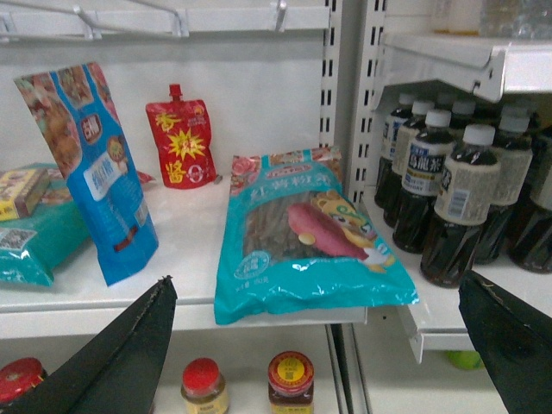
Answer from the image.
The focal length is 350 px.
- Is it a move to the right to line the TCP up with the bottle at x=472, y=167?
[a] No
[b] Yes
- b
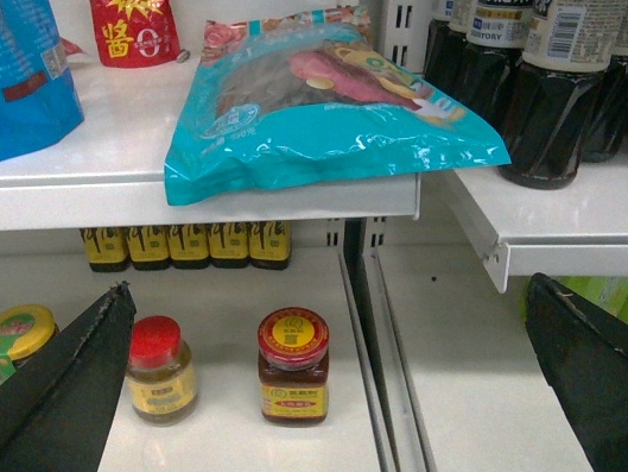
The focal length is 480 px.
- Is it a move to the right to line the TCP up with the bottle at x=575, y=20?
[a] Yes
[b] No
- a
